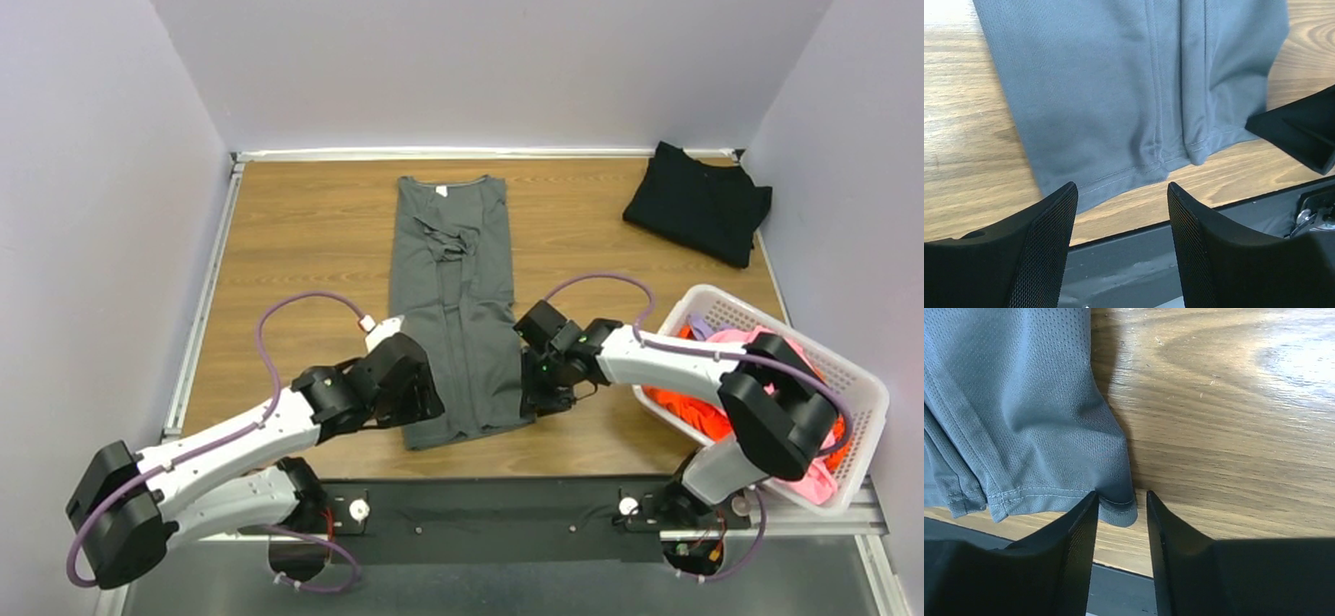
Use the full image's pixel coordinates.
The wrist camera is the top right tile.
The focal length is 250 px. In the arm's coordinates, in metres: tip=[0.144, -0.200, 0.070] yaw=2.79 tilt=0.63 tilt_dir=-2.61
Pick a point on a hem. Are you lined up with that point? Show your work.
Hem: at (1117, 176)
Going straight down, the gripper lands at: (1091, 153)
Error right in the picture ≈ 0.020 m
Error up in the picture ≈ -0.022 m
Picture right, in the arm's axes = (cos(yaw), sin(yaw)) = (cos(2.79), sin(2.79)) = (-0.939, 0.344)
Picture up, in the arm's axes = (-sin(yaw), cos(yaw)) = (-0.344, -0.939)
Move = error right * picture right + error up * picture up = 0.020 * (-0.939, 0.344) + (-0.022) * (-0.344, -0.939) = (-0.011, 0.028) m
New position = tip + move = (0.144, -0.200) + (-0.011, 0.028) = (0.133, -0.172) m
Distance to move = sqrt((-0.011)^2 + 0.028^2) = 0.030 m
Lined up (within 0.02 m)? 0.030 >= 0.02, so no
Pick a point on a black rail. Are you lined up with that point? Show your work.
Black rail: at (1142, 252)
Going straight down, the gripper lands at: (1091, 153)
Error right in the picture ≈ 0.049 m
Error up in the picture ≈ -0.125 m
Picture right, in the arm's axes = (cos(yaw), sin(yaw)) = (cos(2.79), sin(2.79)) = (-0.939, 0.344)
Picture up, in the arm's axes = (-sin(yaw), cos(yaw)) = (-0.344, -0.939)
Move = error right * picture right + error up * picture up = 0.049 * (-0.939, 0.344) + (-0.125) * (-0.344, -0.939) = (-0.003, 0.134) m
New position = tip + move = (0.144, -0.200) + (-0.003, 0.134) = (0.141, -0.066) m
Distance to move = sqrt((-0.003)^2 + 0.134^2) = 0.134 m
Lined up (within 0.02 m)? 0.134 >= 0.02, so no
